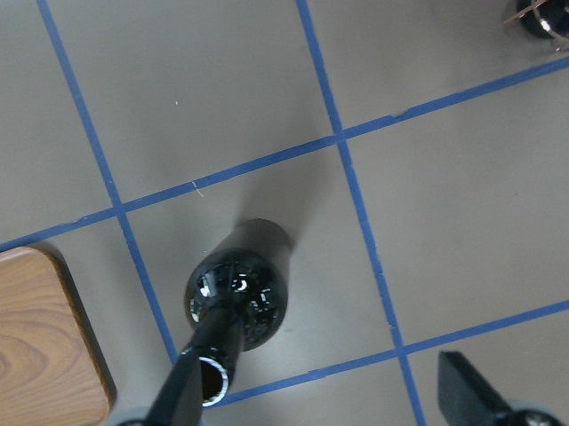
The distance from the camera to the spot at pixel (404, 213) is 42 centimetres.
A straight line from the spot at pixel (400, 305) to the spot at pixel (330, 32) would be 29 centimetres long.
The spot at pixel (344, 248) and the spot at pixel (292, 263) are 6 centimetres apart.
